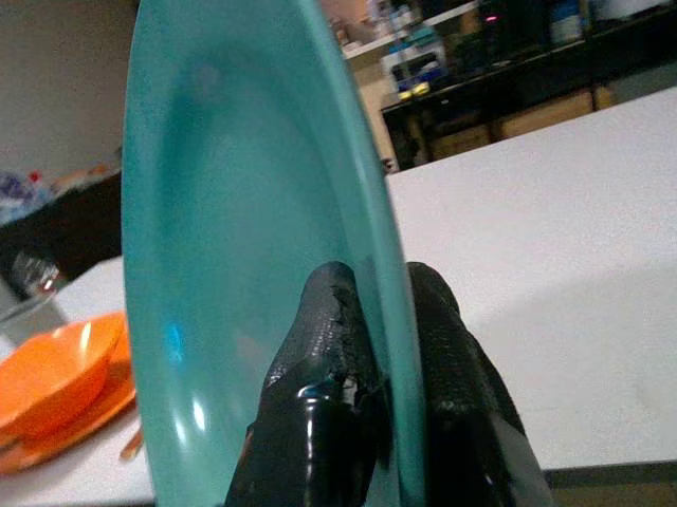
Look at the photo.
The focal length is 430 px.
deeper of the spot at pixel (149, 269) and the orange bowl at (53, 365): The orange bowl at (53, 365)
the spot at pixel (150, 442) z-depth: 19 centimetres
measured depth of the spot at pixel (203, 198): 16 centimetres
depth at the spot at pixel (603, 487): 21 centimetres
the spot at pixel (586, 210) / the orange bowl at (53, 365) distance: 61 centimetres
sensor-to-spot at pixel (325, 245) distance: 11 centimetres
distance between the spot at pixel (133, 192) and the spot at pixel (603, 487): 26 centimetres
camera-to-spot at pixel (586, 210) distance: 43 centimetres
